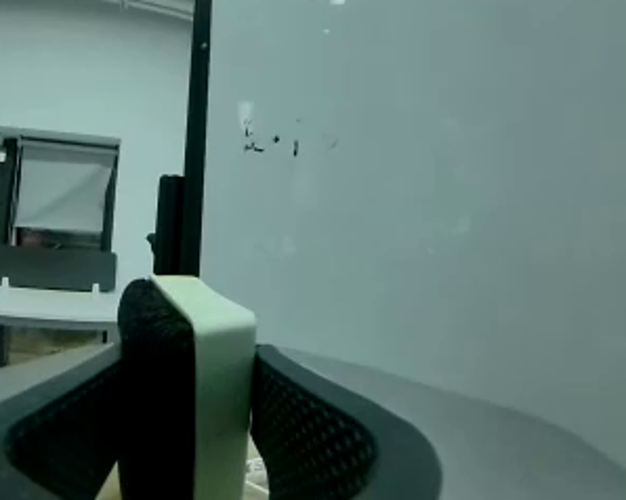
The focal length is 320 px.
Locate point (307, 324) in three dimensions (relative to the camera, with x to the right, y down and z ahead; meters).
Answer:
(-0.002, 0.044, 0.193)

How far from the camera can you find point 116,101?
169.4 centimetres

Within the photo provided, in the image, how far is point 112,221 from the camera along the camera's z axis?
178.9 cm

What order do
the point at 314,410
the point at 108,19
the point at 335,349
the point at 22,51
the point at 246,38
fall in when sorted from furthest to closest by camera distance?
the point at 108,19 > the point at 22,51 > the point at 246,38 > the point at 335,349 > the point at 314,410

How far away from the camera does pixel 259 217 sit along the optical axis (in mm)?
207

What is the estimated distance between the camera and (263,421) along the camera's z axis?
9.2 centimetres

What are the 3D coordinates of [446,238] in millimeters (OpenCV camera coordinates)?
(67, -5, 167)

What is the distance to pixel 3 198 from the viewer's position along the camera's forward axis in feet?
4.681

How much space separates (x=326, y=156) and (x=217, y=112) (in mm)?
98

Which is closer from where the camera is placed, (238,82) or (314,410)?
(314,410)

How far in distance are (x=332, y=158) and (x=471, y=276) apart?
97mm

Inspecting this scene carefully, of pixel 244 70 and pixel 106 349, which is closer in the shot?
pixel 106 349

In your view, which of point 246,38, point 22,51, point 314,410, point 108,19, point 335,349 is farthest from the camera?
point 108,19

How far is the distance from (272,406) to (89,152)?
7.762ft

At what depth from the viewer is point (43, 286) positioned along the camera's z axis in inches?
56.38

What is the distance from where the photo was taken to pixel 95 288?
161.2cm

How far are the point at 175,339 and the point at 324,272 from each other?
120 mm

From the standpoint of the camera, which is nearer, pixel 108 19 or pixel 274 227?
pixel 274 227

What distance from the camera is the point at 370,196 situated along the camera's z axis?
181 millimetres

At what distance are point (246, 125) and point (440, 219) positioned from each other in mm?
138

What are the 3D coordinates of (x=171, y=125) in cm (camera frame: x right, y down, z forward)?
(-94.9, -87.1, 193.2)

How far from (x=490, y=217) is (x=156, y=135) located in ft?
7.207

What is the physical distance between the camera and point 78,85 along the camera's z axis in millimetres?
1524
